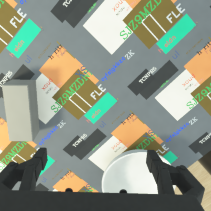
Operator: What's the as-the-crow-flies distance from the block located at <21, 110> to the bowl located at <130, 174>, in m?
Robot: roughly 0.281 m
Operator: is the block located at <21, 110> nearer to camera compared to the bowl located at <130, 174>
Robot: yes
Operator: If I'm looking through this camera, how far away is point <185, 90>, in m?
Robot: roughly 0.387 m
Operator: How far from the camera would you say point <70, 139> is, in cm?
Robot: roughly 40.5 cm
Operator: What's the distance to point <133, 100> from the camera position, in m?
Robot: roughly 0.386 m
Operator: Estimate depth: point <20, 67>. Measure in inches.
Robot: roughly 13.7 in
